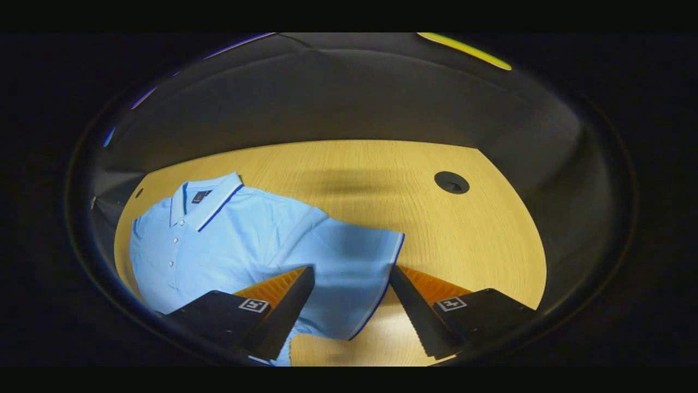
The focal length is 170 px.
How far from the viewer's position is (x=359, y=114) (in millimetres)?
270

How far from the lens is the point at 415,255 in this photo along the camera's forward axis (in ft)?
0.553

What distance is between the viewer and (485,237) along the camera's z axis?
0.565 feet

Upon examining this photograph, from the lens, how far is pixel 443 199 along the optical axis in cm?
22.0

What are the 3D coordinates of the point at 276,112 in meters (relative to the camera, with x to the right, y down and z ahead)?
(-0.144, -0.219, 0.243)

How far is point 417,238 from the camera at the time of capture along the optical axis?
0.183 meters

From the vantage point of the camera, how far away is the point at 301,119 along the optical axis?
27.3 centimetres

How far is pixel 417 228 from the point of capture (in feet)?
0.625

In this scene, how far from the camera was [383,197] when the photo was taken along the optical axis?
0.225 meters

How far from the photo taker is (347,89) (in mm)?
206

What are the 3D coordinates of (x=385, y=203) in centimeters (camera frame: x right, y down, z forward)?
(4.9, -1.0, 21.8)

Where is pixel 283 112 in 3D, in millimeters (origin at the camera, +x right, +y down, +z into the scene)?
(-130, -217, 248)
